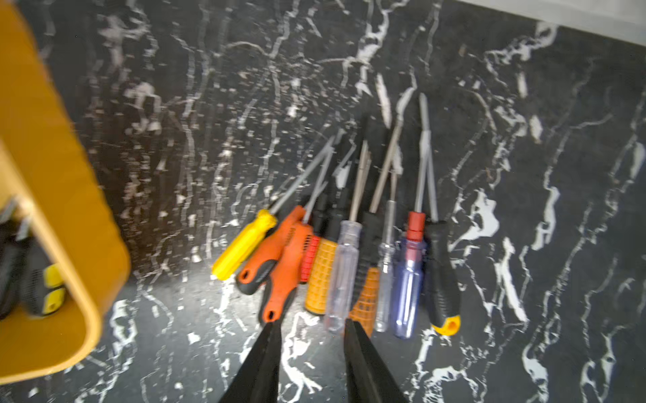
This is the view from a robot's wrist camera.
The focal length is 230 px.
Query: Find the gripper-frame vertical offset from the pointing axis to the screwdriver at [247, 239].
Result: 23 mm down
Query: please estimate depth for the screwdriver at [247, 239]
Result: 193 mm
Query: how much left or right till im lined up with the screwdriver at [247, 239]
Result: 58 mm to the left
